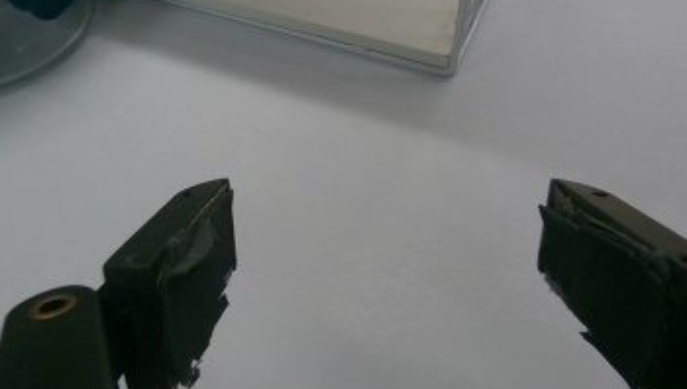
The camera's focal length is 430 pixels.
Would you say the spot at pixel x=375, y=14 sits under 600 millimeters away from the camera?
Answer: Yes.
Could you check if the spot at pixel x=191, y=342 is closer to the camera than 100 millimeters?
Answer: Yes.
Length of the straight line joining the spot at pixel x=281, y=55 and the spot at pixel x=415, y=63 in mm? A rough figure will do.
Answer: The estimated distance from the spot at pixel x=415, y=63 to the spot at pixel x=281, y=55 is 85 millimeters.
Which lies at a shorter distance from the camera: the spot at pixel x=281, y=55 or the spot at pixel x=69, y=307?
Answer: Out of the spot at pixel x=281, y=55 and the spot at pixel x=69, y=307, closest to the camera is the spot at pixel x=69, y=307.
